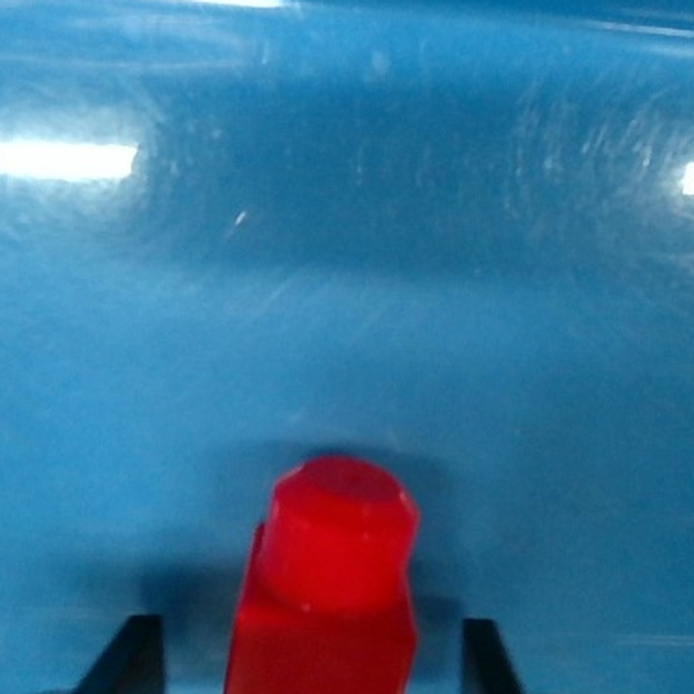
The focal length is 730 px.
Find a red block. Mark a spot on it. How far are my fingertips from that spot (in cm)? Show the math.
Where the fingertips would meet: at (310, 678), depth ≈ 16.4 cm
Red block: at (322, 648), depth ≈ 12.0 cm
Forward = object depth - fingertip depth = 12.0 - 16.4 = -4.4 cm
Right of the fingertips ≈ 0.5 cm
Down from the fingertips ≈ -2.2 cm
Straight-line distance = √(forward² + right² + down²) = √((-4.4)² + 0.5² + (-2.2)²) = 4.9 cm
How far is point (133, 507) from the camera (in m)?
0.147
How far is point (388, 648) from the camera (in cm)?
12.0
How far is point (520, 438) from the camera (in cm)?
14.5
